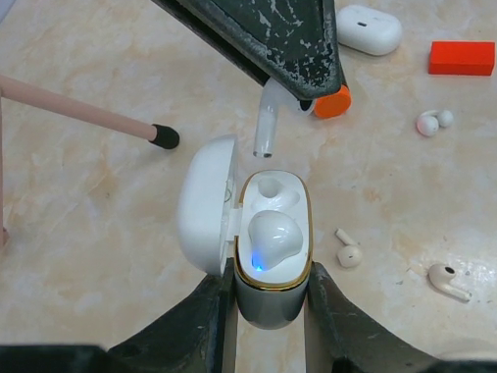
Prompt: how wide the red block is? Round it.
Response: Looks like 3 centimeters.

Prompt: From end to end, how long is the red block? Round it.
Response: It's 5 centimeters long.

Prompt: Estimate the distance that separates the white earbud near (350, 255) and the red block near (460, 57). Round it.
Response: It's about 20 centimeters.

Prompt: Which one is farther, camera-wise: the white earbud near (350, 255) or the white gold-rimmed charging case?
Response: The white earbud is farther.

